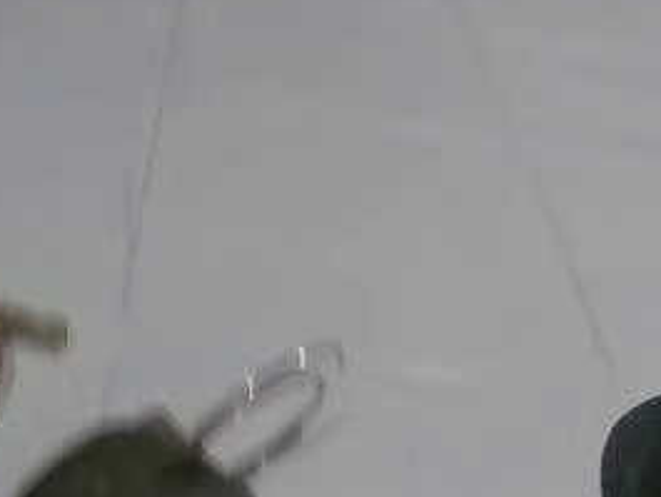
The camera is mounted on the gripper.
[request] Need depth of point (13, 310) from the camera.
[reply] Looks like 17.6 cm.
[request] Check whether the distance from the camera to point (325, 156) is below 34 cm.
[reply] yes
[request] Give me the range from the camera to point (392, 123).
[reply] Its depth is about 28.6 cm.
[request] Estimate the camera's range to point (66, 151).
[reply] 23.5 cm or so.
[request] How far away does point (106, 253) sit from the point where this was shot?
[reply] I'd estimate 20.2 cm.
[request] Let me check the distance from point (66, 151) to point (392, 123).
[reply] ~9.4 cm
